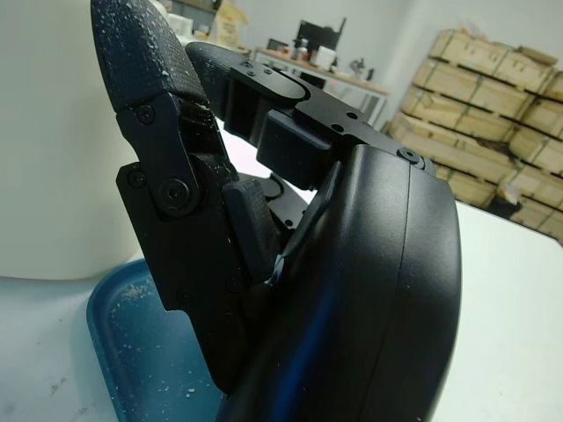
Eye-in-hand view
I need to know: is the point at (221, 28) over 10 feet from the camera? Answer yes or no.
no

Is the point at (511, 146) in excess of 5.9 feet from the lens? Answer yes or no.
yes

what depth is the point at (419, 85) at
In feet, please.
9.5 feet

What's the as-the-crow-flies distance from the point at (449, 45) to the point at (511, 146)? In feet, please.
4.1 feet

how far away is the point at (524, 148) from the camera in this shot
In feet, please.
8.4 feet

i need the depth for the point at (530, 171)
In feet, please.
8.3 feet

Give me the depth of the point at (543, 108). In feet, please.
8.2 feet

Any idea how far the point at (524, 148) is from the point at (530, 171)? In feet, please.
0.8 feet

